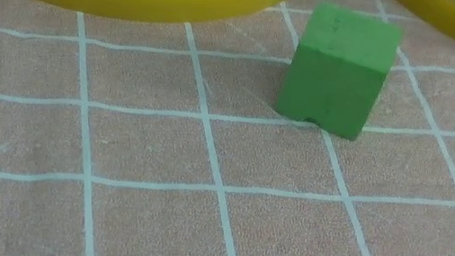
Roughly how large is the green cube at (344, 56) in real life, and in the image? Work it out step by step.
Real size: about 4.6 cm
Edges: (317, 124), (362, 14)
Apparent size = sqrt((362 - 317)^2 + (124 - 14)^2) = 119 px
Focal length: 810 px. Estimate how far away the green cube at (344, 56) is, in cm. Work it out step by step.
Distance from the camera = focal length * real size / apparent size = 810 * 4.6 / 119 = 31.3 cm
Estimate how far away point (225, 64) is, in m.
0.343
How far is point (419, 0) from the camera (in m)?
0.391
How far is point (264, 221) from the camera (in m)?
0.283
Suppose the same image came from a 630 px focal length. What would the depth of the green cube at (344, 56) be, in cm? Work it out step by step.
Distance from the camera = focal length * real size / apparent size = 630 * 4.6 / 119 = 24.4 cm
